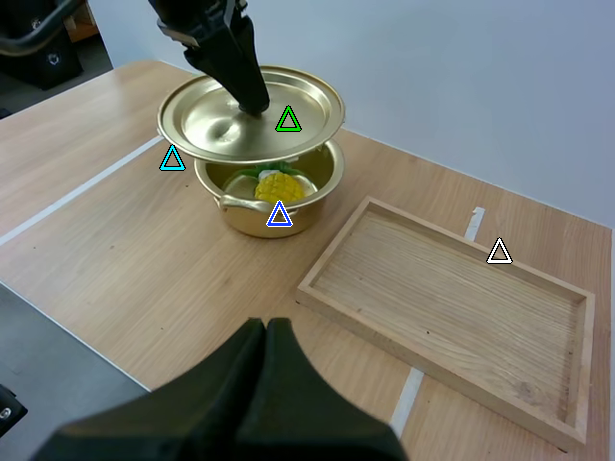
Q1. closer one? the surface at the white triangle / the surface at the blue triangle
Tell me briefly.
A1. The surface at the blue triangle is nearer the lens.

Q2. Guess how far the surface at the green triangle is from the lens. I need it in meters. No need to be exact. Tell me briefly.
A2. Its depth is about 0.35 m.

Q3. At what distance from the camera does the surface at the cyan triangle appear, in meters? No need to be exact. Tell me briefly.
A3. About 0.52 m.

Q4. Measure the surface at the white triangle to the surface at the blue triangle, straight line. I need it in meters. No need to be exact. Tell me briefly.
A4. I'd say 0.27 m.

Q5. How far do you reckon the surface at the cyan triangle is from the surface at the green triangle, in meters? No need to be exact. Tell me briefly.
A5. Straight line: 0.24 m.

